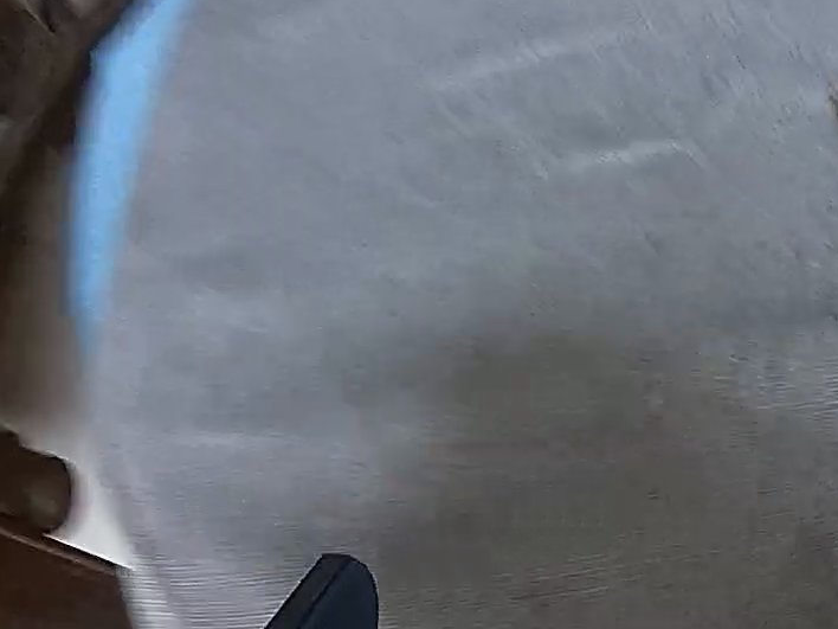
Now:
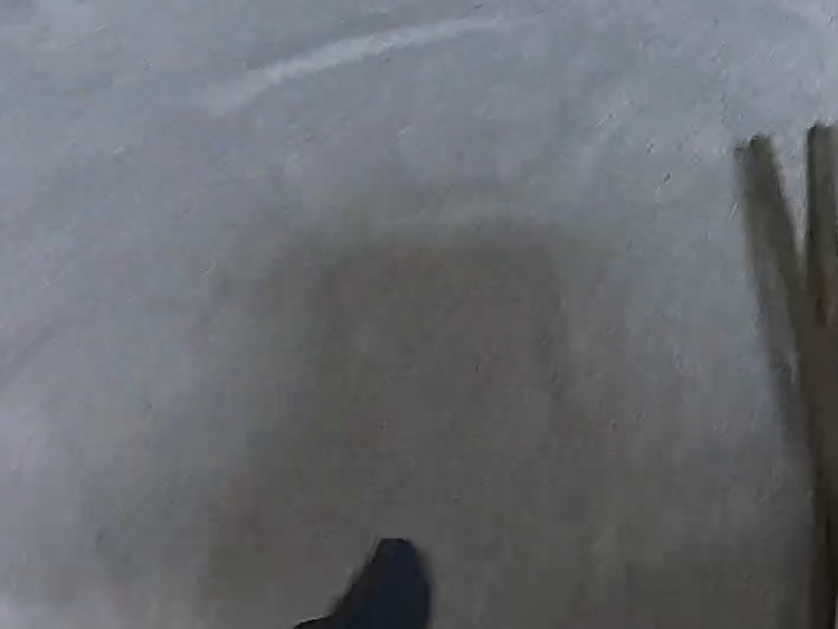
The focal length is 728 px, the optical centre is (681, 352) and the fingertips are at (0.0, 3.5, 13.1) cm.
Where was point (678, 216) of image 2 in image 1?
[796, 144]
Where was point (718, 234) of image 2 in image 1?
[826, 155]
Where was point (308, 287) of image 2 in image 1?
[521, 202]
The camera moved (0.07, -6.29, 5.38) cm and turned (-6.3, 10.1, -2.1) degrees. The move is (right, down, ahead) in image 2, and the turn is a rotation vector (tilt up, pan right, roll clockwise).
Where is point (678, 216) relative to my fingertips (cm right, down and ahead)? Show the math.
Same point in image 1: (796, 144)
Lens distortion: small
With the camera's turn undone = (796, 144) rotated by (6.3, -10.1, 2.1) degrees = (678, 60)
Shift in y = 60 − 216 = -156 px
Pixels from centre = 60 − 352 = -292 px
Depth = (focal length × move down − pixels from centre × move ahead) / shift = (728 × (-6.29) − (-292) × 5.38) / (-156) = (-4579.12 − (-1570.96)) / (-156) = -3008.16 / (-156) = 19.3 cm
Right of the camera = (x − centre x) × depth / focal length = (678 − 681) × 19.3 / 728 = -0.1 cm
Down from the camera = (y − centre y) × depth / focal length = (216 − 352) × 19.3 / 728 = -3.6 cm
From the fingertips = (right, down, depth) − fingertips = (-0.1, -3.6, 19.3) − (0.0, 3.5, 13.1) = (-0.1, -7.1, 6.2) cm
Is that point where the fingertips would close? no
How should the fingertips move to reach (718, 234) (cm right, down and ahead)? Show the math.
Same point in image 1: (826, 155)
Lens distortion: small
With the camera's turn undone = (826, 155) rotated by (6.3, -10.1, 2.1) degrees = (707, 74)
Shift in y = 74 − 234 = -160 px
Pixels from centre = 74 − 352 = -278 px
Depth = (focal length × move down − pixels from centre × move ahead) / shift = (728 × (-6.29) − (-278) × 5.38) / (-160) = (-4579.12 − (-1495.64)) / (-160) = -3083.48 / (-160) = 19.3 cm
Right of the camera = (x − centre x) × depth / focal length = (718 − 681) × 19.3 / 728 = 1.0 cm
Down from the camera = (y − centre y) × depth / focal length = (234 − 352) × 19.3 / 728 = -3.1 cm
From the fingertips = (right, down, depth) − fingertips = (1.0, -3.1, 19.3) − (0.0, 3.5, 13.1) = (1.0, -6.6, 6.2) cm
Is that point where the fingertips would close? no
